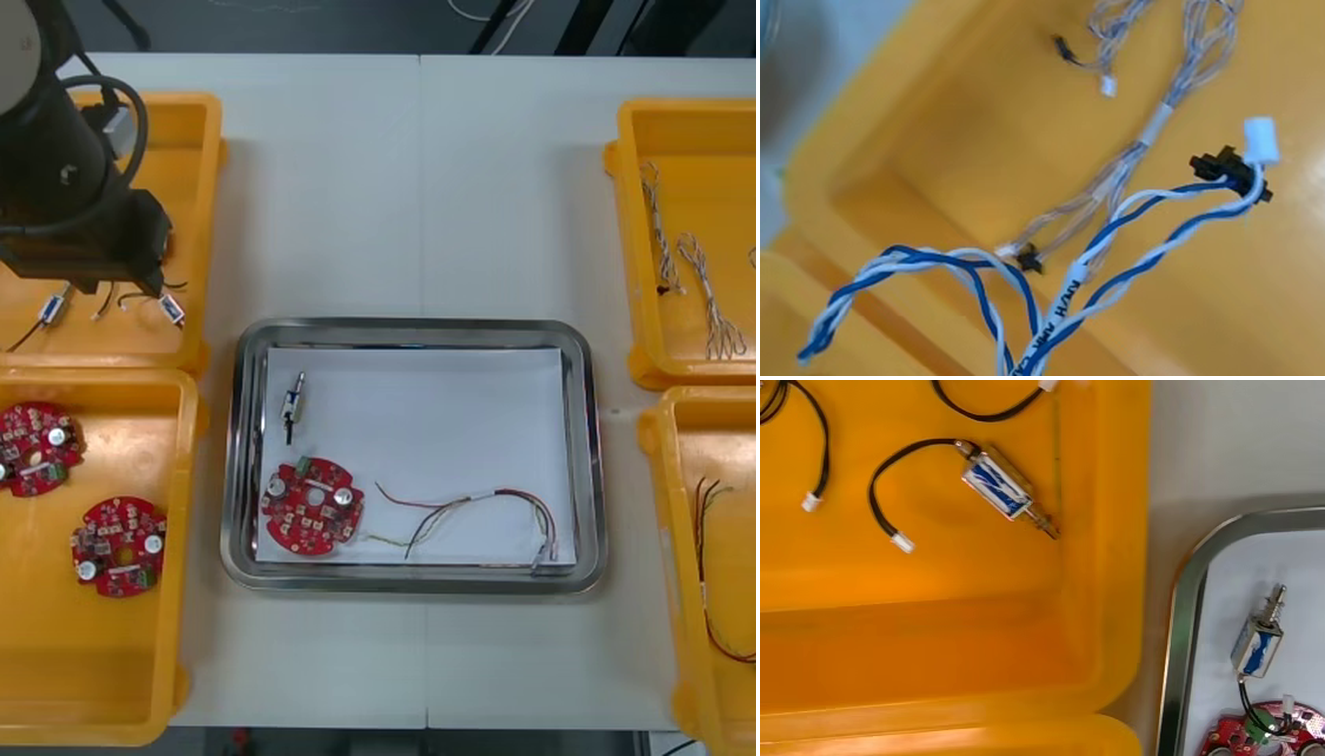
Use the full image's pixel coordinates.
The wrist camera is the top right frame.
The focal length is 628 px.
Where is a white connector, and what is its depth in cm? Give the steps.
Pixel: (1259, 136)
Edge pixels: (1246, 142), (1278, 142)
Apparent span = 1278 - 1246 = 32 px
True span ~ 1.4 cm
Distance = focal length * true span / apparent span = 628 * 1.4 / 32 = 27.5 cm
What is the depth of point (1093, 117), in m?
0.271
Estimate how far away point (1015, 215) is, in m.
0.284
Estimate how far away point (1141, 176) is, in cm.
27.6
